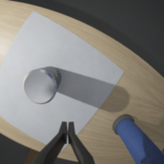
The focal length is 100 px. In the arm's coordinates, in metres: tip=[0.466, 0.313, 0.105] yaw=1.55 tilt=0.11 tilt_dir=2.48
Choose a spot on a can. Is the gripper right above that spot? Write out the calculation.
Can: at (42, 84)
Spot straight below the gripper: (68, 90)
Error right in the picture ≈ -0.044 m
Error up in the picture ≈ 0.047 m
Picture right, in the arm's axes = (cos(yaw), sin(yaw)) = (cos(1.55), sin(1.55)) = (0.021, 1.000)
Picture up, in the arm's axes = (-sin(yaw), cos(yaw)) = (-1.000, 0.021)
Move = error right × picture right + error up × picture up = -0.044 × (0.021, 1.000) + 0.047 × (-1.000, 0.021) = (-0.048, -0.043) m
Target = tip + move = (0.466, 0.313) + (-0.048, -0.043) = (0.418, 0.270) m
Length of the move = √((-0.048)² + (-0.043)²) = 0.064 m
Lined up (within 0.02 m)? 0.064 ≥ 0.02, so no
